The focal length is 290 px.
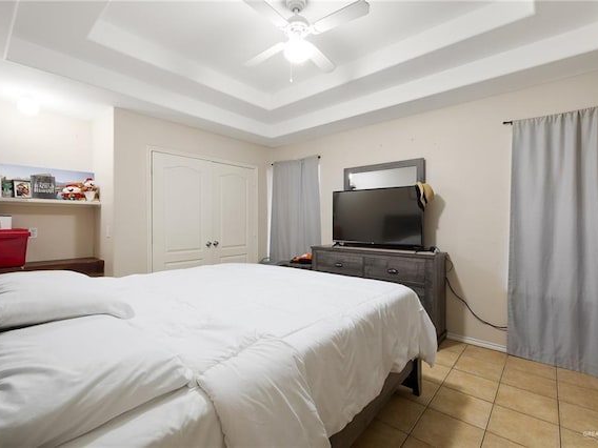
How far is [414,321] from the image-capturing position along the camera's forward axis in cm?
187

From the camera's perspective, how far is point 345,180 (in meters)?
3.89

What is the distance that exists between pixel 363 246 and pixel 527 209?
167cm

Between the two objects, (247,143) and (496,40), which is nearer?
(496,40)

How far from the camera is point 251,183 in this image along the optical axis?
452cm

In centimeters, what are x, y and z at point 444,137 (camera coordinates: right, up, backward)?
(158, 94, -312)

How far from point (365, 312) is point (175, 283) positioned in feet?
4.35

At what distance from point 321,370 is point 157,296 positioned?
3.62 ft

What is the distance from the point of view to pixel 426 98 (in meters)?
2.91

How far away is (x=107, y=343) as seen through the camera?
886 mm

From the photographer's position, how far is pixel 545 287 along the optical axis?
8.24 feet

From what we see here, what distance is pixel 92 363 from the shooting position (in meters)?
0.77

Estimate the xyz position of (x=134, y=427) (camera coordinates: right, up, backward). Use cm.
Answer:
(-40, -49, -72)

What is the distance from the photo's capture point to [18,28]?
7.04 feet

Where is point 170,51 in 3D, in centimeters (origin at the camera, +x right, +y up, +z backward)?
(-122, 164, -281)

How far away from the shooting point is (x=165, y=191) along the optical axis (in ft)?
11.6

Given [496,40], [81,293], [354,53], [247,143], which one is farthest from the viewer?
[247,143]

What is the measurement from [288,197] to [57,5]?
123 inches

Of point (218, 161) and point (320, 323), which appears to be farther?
point (218, 161)

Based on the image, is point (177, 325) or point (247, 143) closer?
point (177, 325)

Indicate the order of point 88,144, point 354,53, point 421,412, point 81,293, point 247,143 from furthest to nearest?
point 247,143, point 88,144, point 354,53, point 421,412, point 81,293

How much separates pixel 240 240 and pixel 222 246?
315 millimetres

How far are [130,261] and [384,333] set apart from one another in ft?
9.31
